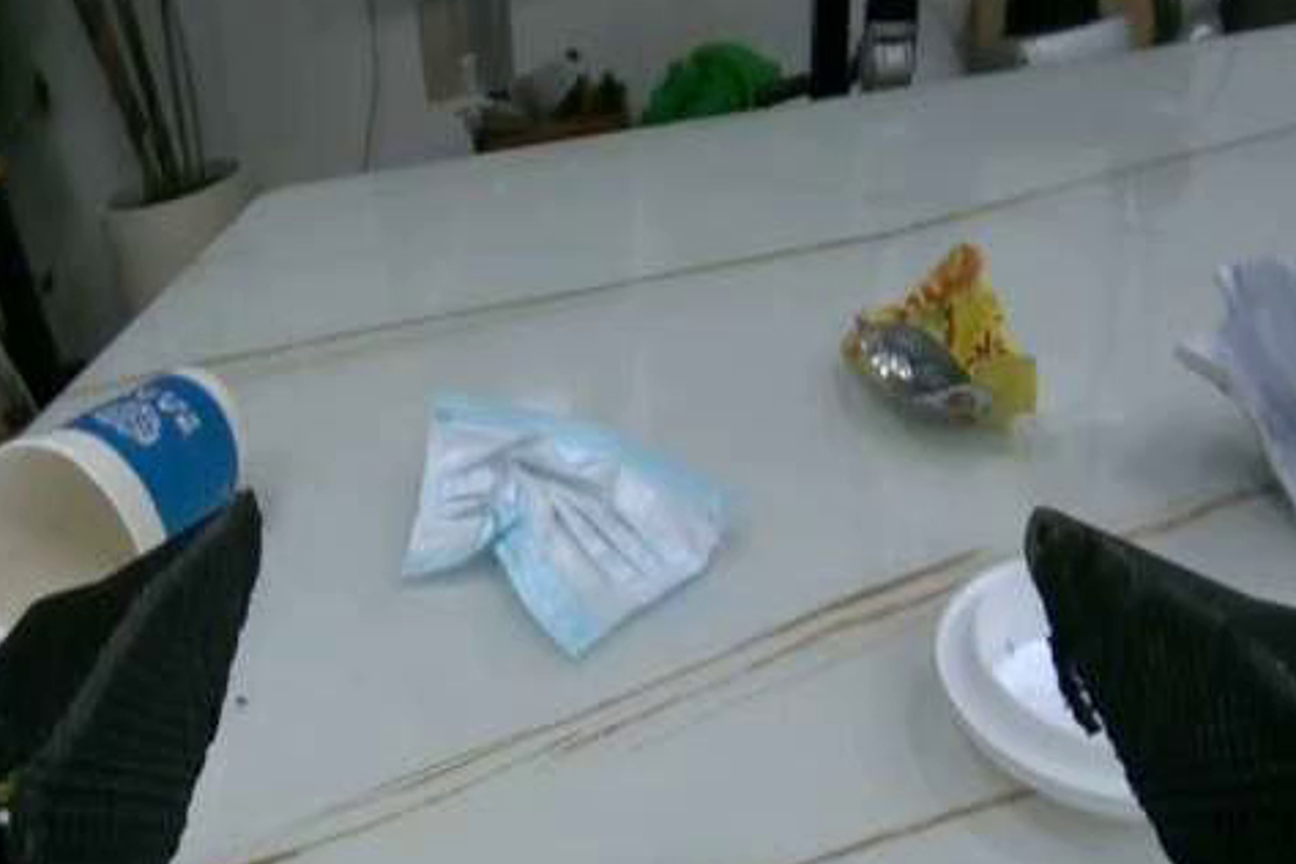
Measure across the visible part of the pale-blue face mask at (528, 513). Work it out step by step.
Physical size: about 13.0 cm
Endpoints: (427, 464), (676, 584)
Size in the image = sqrt((676 - 427)^2 + (584 - 464)^2) = 276 px
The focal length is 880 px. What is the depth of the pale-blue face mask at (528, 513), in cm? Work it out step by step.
Distance from the camera = focal length * physical size / size in the image = 880 * 13.0 / 276 = 41.4 cm
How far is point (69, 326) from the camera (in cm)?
285.2
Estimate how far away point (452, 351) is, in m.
0.565
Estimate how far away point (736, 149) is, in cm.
78.3
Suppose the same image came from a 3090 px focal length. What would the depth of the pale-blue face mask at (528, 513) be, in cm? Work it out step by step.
Distance from the camera = focal length * physical size / size in the image = 3090 * 13.0 / 276 = 145.5 cm
